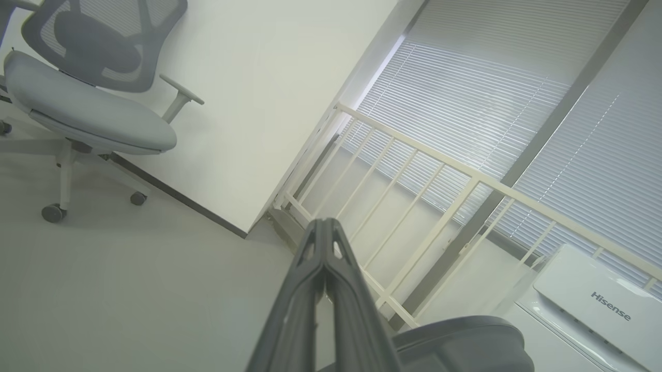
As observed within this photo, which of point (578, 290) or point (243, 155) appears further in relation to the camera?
point (243, 155)

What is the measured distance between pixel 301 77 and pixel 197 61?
483mm

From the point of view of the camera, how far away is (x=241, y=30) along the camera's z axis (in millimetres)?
1127

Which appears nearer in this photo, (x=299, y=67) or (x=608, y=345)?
(x=608, y=345)

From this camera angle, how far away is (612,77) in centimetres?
109.5

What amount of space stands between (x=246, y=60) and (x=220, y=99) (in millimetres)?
223

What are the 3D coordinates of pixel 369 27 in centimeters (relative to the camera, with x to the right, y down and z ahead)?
(17.9, -72.0, 117.7)

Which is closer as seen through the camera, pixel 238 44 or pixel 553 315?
pixel 553 315

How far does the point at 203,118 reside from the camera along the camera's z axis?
1.231 metres

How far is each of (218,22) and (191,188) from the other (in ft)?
2.684

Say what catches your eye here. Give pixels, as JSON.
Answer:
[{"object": "white railing", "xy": [476, 179]}, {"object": "office chair", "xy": [88, 113]}]

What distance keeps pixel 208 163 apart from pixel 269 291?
707 mm

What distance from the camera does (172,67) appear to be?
45.03 inches

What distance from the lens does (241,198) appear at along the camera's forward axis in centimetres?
137.6

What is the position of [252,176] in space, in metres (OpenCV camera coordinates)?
(-0.418, -0.016, 1.347)

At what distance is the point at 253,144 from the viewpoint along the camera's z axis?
4.250ft

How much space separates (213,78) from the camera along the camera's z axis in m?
1.178

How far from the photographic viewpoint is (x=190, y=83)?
3.856 feet
